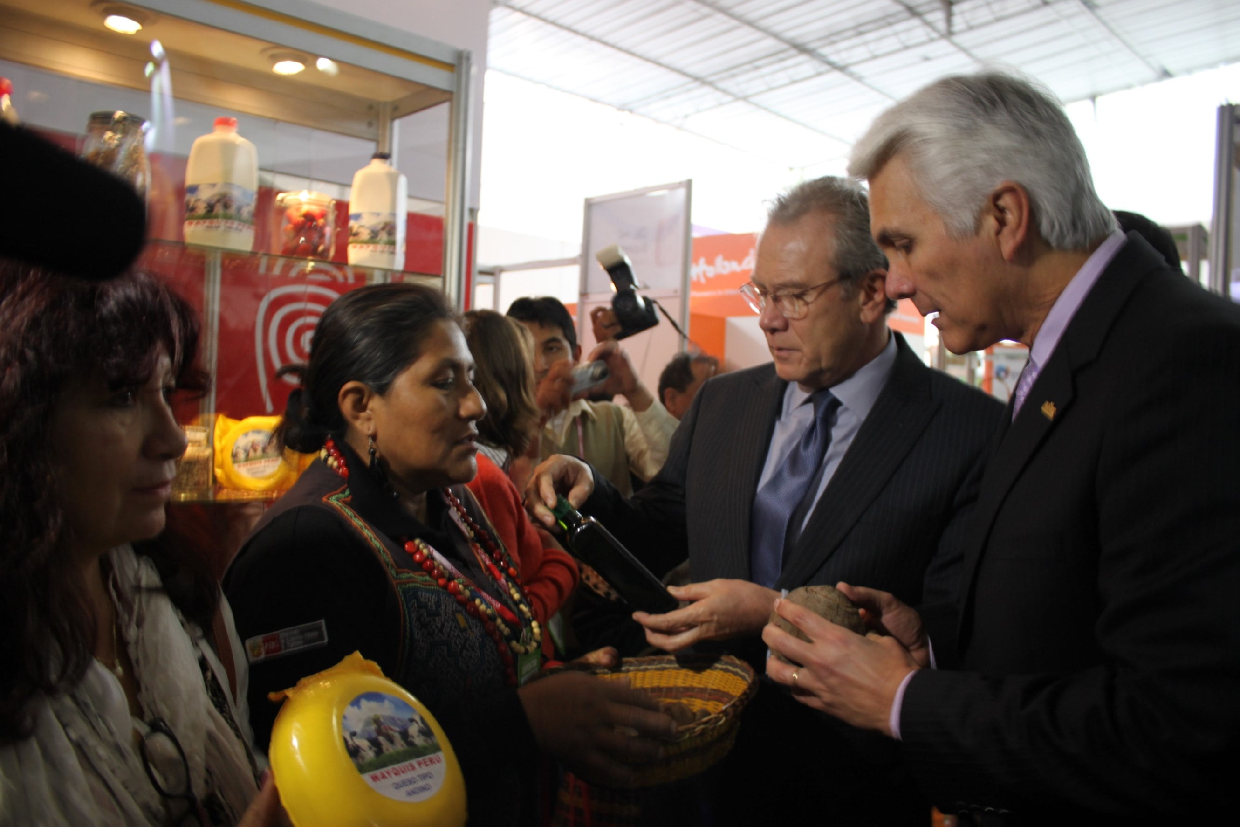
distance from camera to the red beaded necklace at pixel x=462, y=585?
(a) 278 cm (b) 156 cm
(b)
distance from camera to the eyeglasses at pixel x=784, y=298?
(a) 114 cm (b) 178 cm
(b)
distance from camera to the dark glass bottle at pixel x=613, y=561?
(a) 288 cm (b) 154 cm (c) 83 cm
(b)
